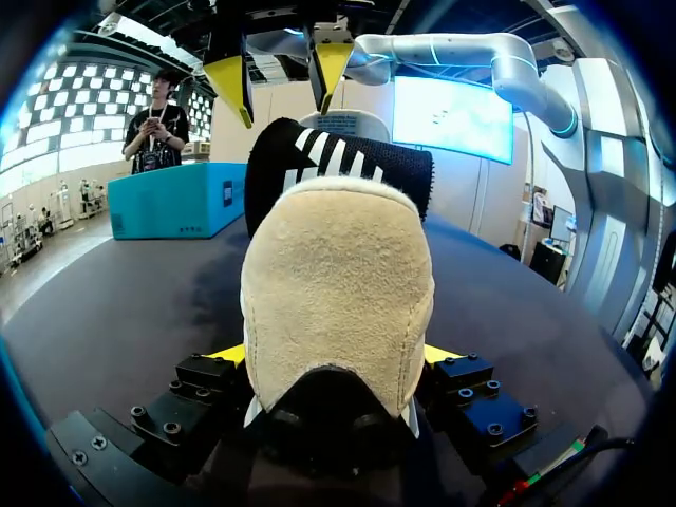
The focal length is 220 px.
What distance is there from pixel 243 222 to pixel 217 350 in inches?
15.80

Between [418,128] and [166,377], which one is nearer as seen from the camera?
[166,377]

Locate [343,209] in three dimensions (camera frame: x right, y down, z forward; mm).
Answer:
(2, -12, 54)

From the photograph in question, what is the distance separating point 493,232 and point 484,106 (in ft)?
5.215

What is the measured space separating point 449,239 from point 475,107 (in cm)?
165.3

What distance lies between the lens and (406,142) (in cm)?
160.8

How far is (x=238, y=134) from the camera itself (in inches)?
81.81

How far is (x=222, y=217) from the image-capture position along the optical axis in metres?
0.418

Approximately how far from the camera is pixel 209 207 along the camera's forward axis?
0.350 meters

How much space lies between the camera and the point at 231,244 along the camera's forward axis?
34.9 cm

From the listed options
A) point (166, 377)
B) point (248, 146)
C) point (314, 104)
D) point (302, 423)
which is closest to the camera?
point (302, 423)

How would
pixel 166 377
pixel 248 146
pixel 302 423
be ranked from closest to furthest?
1. pixel 302 423
2. pixel 166 377
3. pixel 248 146

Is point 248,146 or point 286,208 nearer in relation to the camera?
point 286,208

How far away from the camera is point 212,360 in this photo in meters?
0.066

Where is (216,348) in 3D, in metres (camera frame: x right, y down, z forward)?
(-0.091, 0.068, 0.143)

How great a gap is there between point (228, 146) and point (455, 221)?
2.731 m

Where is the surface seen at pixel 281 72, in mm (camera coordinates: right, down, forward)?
(-1277, -4381, 3773)

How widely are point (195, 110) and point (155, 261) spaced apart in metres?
6.827

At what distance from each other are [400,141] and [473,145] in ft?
2.035

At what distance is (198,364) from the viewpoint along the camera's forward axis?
0.197 feet

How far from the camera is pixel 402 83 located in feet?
4.645

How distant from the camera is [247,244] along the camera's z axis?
13.93 inches

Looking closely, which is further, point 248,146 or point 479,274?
point 248,146
